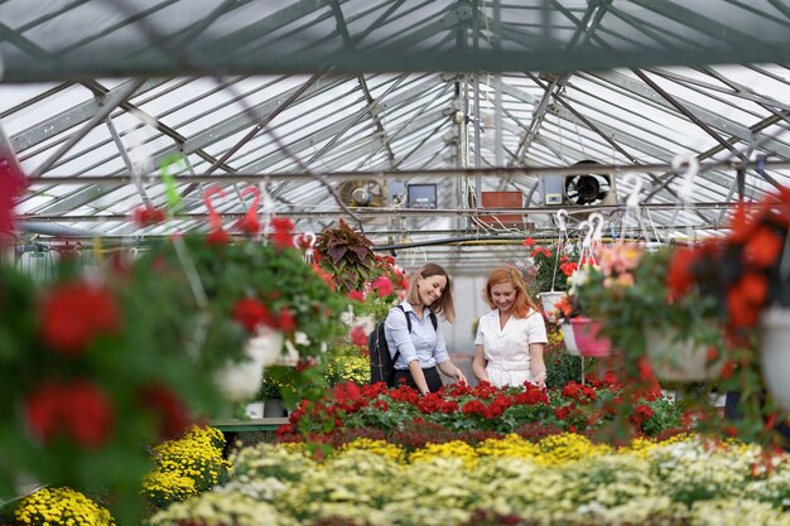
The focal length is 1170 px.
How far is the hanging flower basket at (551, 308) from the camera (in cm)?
572.7
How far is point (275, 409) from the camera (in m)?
8.06
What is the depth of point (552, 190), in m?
11.13
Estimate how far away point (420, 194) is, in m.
12.30
